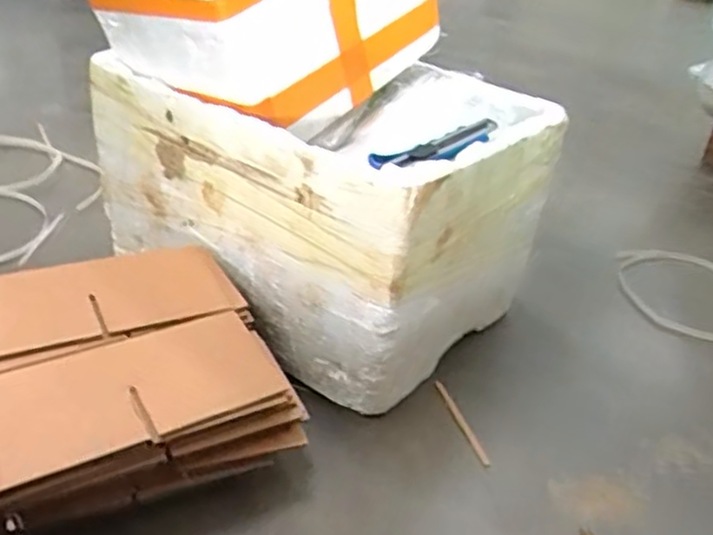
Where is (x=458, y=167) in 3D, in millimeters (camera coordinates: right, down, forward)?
(101, -98, 682)

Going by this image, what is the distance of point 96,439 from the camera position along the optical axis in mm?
571

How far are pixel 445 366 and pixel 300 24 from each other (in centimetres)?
44.8

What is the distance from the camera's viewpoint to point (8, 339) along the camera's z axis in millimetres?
664

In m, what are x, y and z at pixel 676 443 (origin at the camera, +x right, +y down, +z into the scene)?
(0.379, 0.208, 0.824)

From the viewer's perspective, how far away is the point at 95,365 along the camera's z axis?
64.5 cm

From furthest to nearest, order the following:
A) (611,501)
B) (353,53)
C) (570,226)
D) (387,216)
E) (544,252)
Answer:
(570,226) → (544,252) → (353,53) → (611,501) → (387,216)

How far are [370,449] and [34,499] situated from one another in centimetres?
33.2

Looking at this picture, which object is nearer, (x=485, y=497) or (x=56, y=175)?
(x=485, y=497)

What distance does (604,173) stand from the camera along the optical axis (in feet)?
4.647

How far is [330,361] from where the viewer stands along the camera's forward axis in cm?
77.7

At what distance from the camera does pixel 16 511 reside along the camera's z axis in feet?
1.779

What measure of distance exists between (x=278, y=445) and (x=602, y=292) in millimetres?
637

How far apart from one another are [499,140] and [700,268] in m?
0.622

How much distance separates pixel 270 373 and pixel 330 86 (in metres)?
0.346

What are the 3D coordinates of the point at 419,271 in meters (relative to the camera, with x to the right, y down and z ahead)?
(0.064, 0.004, 0.705)

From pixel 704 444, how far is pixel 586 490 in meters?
0.200

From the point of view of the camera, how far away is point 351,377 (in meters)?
0.764

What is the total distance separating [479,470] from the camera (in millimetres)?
736

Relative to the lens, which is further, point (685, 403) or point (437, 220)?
point (685, 403)

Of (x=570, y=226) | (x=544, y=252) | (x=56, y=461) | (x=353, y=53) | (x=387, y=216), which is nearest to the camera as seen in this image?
(x=56, y=461)

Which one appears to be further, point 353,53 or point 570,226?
point 570,226

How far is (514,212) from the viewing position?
2.758 feet
